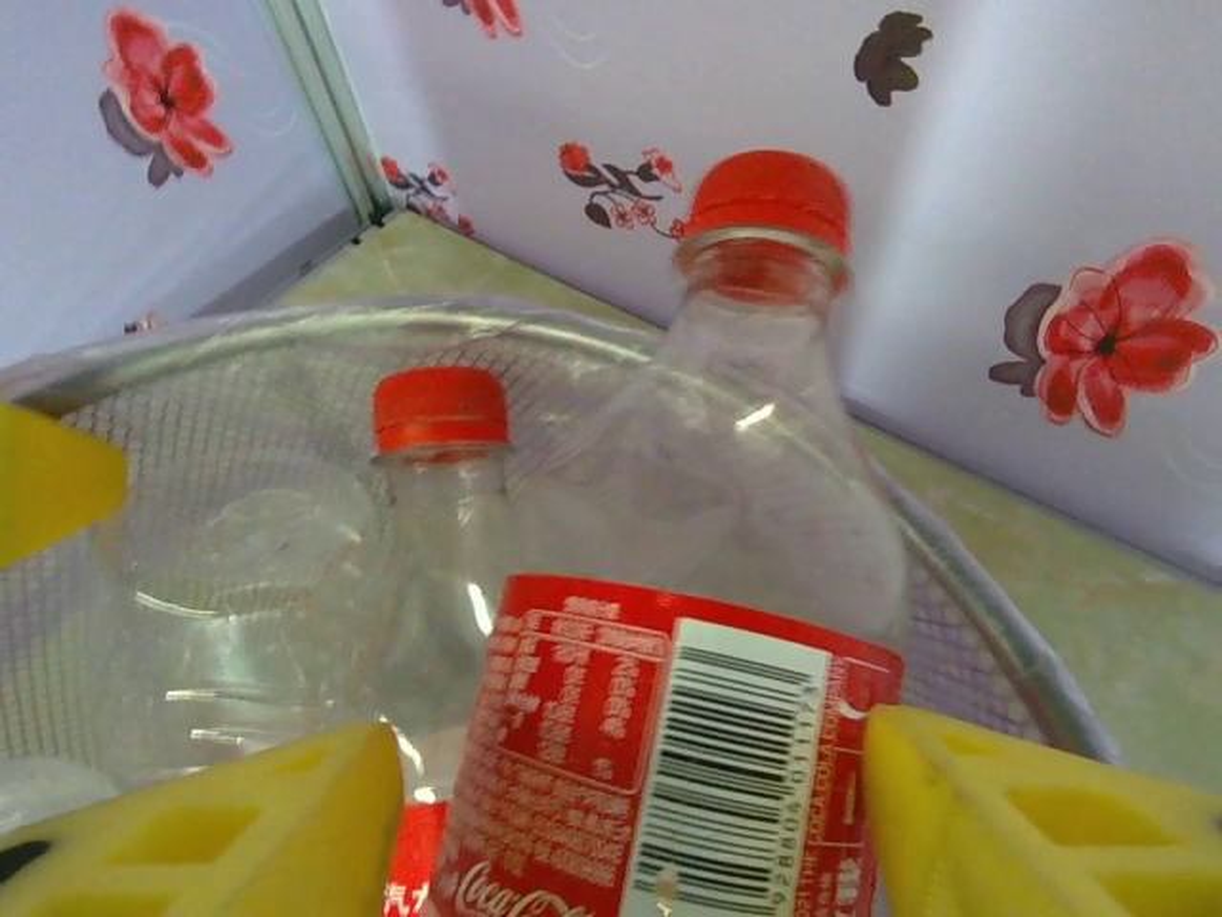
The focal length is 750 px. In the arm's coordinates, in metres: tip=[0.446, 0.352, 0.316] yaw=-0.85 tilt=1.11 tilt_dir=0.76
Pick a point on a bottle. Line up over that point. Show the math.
Bottle: at (697, 640)
Spot straight below the gripper: (630, 751)
Offset right in the picture ≈ 0.009 m
Offset up in the picture ≈ 0.007 m
Picture right, in the arm's axes = (cos(yaw), sin(yaw)) = (cos(-0.85), sin(-0.85)) = (0.660, -0.751)
Picture up, in the arm's axes = (-sin(yaw), cos(yaw)) = (0.751, 0.660)
Move = offset right × picture right + offset up × picture up = 0.009 × (0.660, -0.751) + 0.007 × (0.751, 0.660) = (0.011, -0.002) m
Goal = tip + move = (0.446, 0.352) + (0.011, -0.002) = (0.457, 0.350) m
Length of the move = √(0.011² + (-0.002)²) = 0.011 m
Lined up already (within 0.02 m)? 0.011 < 0.02, so yes
